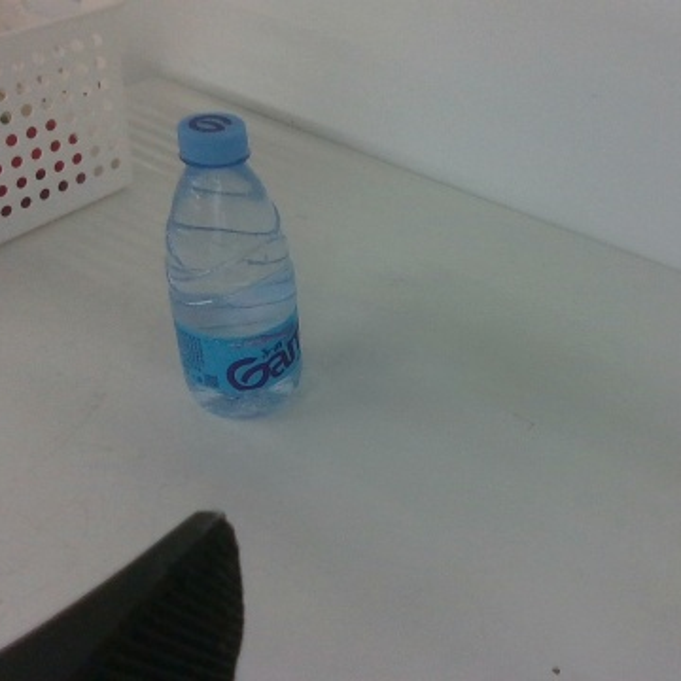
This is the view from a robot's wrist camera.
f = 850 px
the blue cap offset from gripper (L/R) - 11.9 cm left
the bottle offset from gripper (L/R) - 11.8 cm left
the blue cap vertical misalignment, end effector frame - 2.4 cm up
